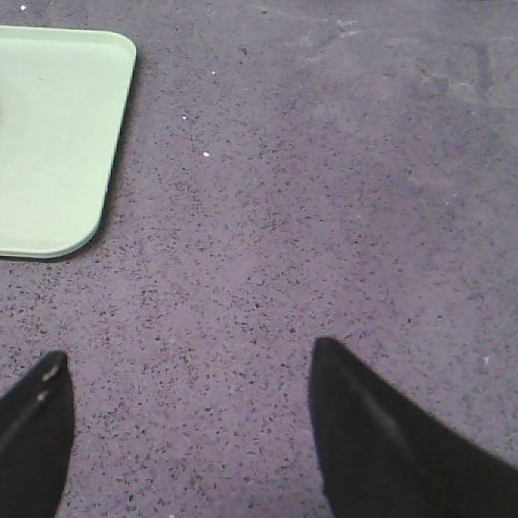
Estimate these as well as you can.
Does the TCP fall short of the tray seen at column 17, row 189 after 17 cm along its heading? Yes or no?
Yes.
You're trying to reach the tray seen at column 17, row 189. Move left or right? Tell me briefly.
Left, as far as I can tell.
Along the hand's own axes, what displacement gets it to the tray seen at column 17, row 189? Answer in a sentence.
Go 12.9 cm left, 4.5 cm down and 30.3 cm forward.
